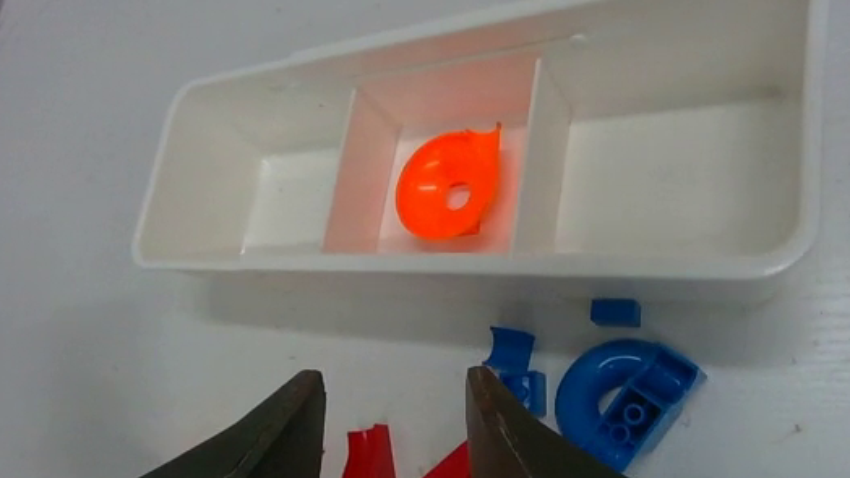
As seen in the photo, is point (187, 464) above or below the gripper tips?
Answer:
Below
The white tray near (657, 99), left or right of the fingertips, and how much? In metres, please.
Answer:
Right: 0.097 metres
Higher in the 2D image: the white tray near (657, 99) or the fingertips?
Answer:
The white tray near (657, 99)
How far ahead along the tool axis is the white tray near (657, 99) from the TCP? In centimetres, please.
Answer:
Approx. 13.1 centimetres
